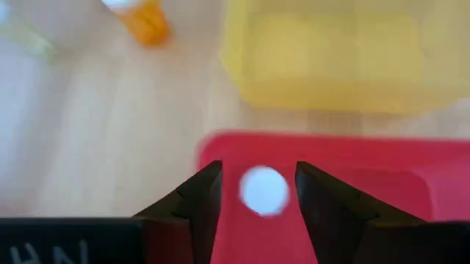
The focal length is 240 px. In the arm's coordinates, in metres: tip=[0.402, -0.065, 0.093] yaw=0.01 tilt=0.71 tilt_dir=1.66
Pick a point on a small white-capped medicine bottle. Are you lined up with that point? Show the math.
Small white-capped medicine bottle: pixel (265, 190)
Going straight down, the gripper lands at: (258, 186)
Error right in the image ~ 0.004 m
Error up in the image ~ -0.002 m
Image right, in the arm's axes = (cos(yaw), sin(yaw)) = (cos(0.01), sin(0.01)) = (1.000, 0.010)
Image up, in the arm's axes = (-sin(yaw), cos(yaw)) = (-0.010, 1.000)
Move = error right * image right + error up * image up = 0.004 * (1.000, 0.010) + (-0.002) * (-0.010, 1.000) = (0.004, -0.002) m
New position = tip + move = (0.402, -0.065) + (0.004, -0.002) = (0.406, -0.067) m
Distance to move = sqrt(0.004**2 + (-0.002)**2) = 0.004 m
Lined up (within 0.02 m)? 0.004 < 0.02, so yes
